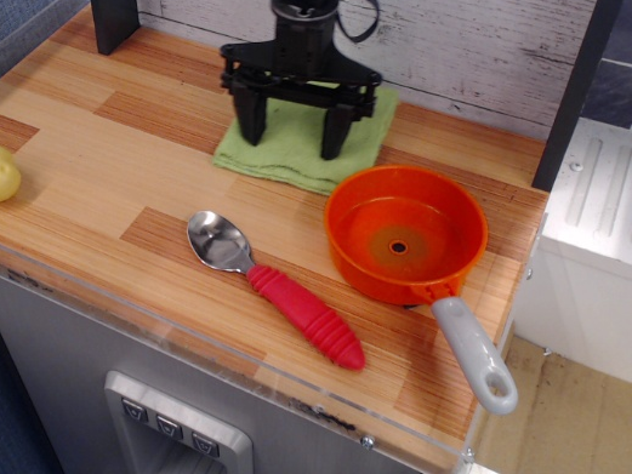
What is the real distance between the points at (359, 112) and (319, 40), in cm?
5.9
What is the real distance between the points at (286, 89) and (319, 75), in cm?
2.8
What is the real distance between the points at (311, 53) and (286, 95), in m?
0.042
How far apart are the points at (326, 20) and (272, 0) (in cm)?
3.4
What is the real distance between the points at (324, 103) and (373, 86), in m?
0.035
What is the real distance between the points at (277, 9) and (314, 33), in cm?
2.7
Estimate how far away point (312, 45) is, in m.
0.434
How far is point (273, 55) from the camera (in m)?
0.464
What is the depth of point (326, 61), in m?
0.461
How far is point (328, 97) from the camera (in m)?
0.465
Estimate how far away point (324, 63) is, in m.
0.459
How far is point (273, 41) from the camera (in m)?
0.475
